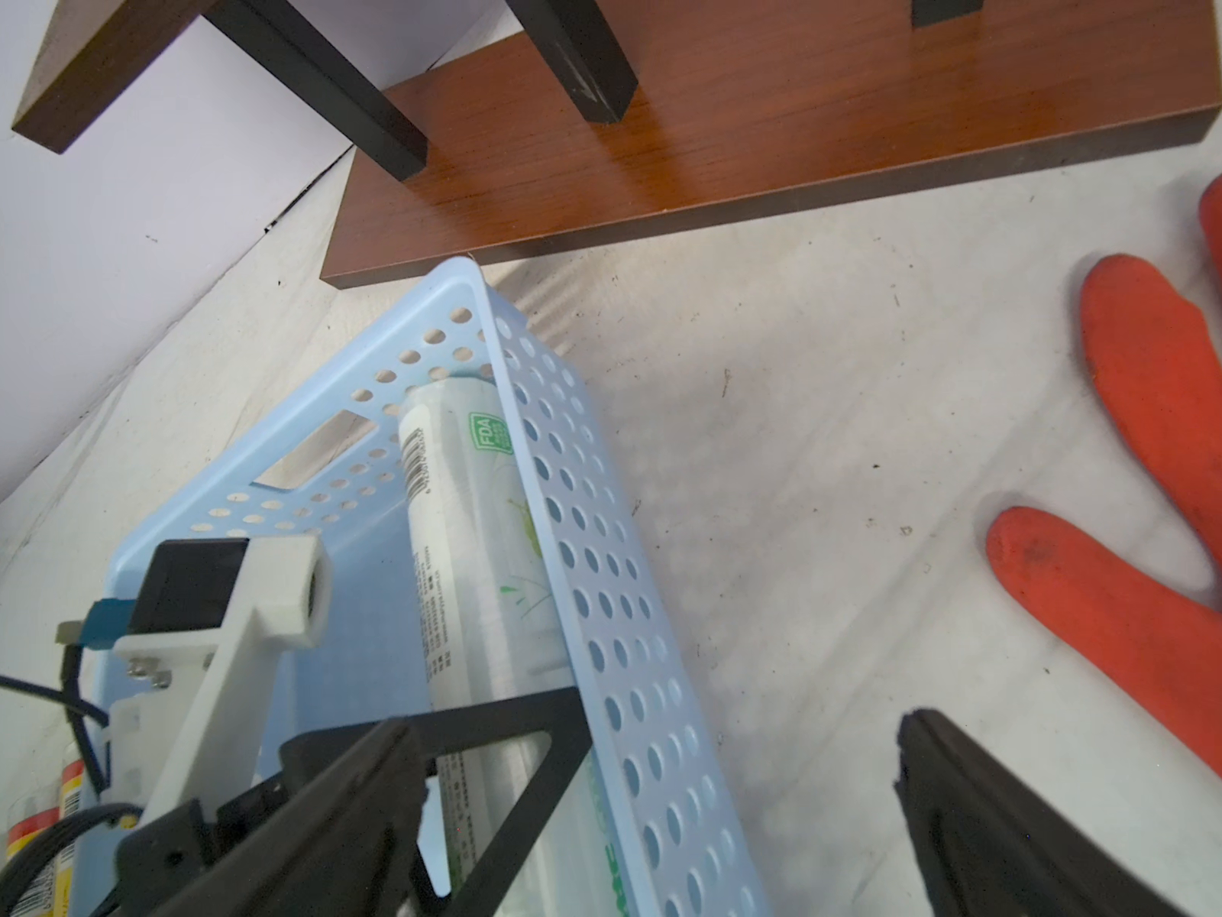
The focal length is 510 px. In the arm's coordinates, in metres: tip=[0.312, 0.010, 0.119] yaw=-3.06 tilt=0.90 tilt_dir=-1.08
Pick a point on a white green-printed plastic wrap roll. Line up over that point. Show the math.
White green-printed plastic wrap roll: pixel (489, 609)
Where the gripper would land: (791, 694)
Offset right in the image ≈ -0.090 m
Offset up in the image ≈ 0.025 m
Image right, in the arm's axes = (cos(yaw), sin(yaw)) = (cos(-3.06), sin(-3.06)) = (-0.997, -0.082)
Image up, in the arm's axes = (-sin(yaw), cos(yaw)) = (0.082, -0.997)
Move = offset right × image right + offset up × image up = -0.090 × (-0.997, -0.082) + 0.025 × (0.082, -0.997) = (0.092, -0.018) m
Goal = tip + move = (0.312, 0.010) + (0.092, -0.018) = (0.404, -0.008) m
Distance to move = √(0.092² + (-0.018)²) = 0.094 m
Lined up before moving (within 0.02 m)? 0.094 ≥ 0.02, so no
